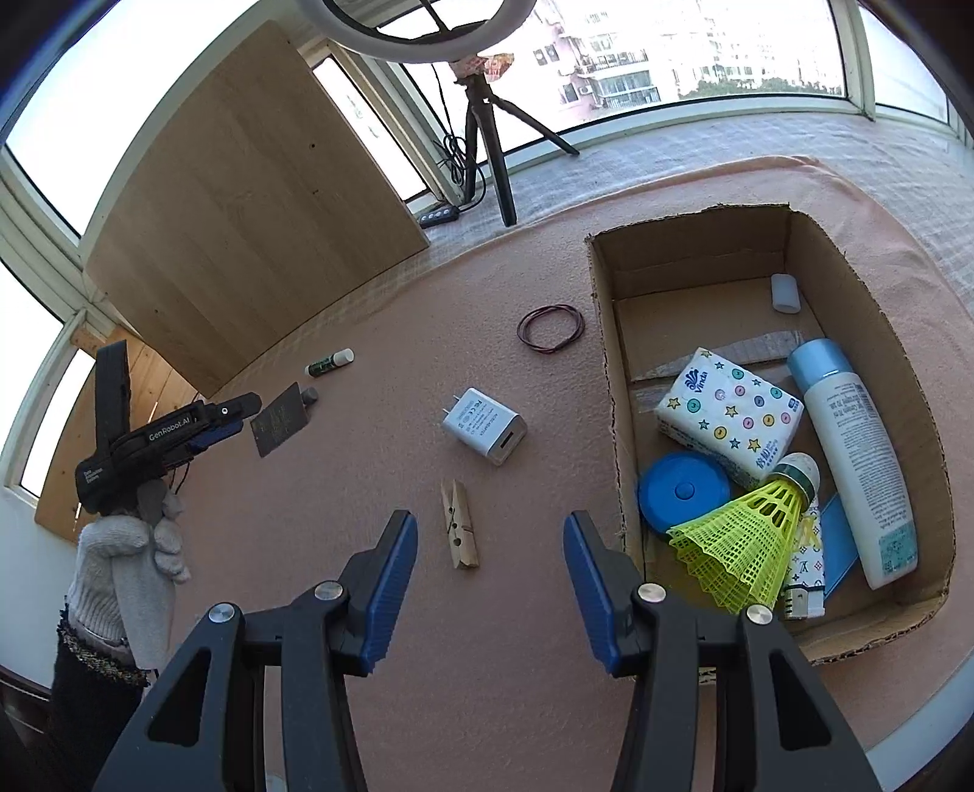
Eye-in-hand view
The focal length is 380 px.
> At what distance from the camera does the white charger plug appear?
About 245 millimetres.
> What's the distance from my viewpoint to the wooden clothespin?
About 232 millimetres.
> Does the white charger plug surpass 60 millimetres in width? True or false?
False.
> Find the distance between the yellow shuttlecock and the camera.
About 115 millimetres.
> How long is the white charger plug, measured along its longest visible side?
About 53 millimetres.
